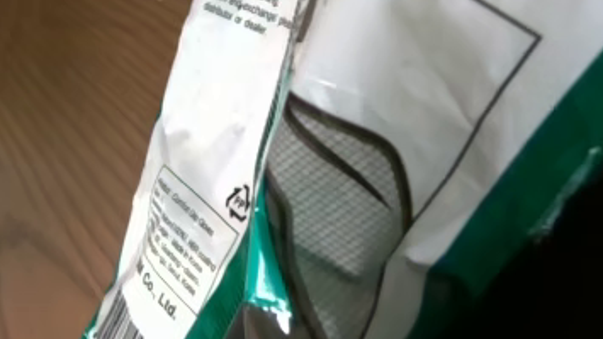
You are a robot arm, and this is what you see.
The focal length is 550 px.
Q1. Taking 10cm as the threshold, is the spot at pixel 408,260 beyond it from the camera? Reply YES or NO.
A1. NO

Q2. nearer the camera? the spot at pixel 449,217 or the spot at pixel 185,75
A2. the spot at pixel 449,217

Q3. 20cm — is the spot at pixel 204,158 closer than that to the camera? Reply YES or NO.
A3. YES

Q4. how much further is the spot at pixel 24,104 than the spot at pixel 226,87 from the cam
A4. 9.6cm

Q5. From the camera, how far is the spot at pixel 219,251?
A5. 12.6cm

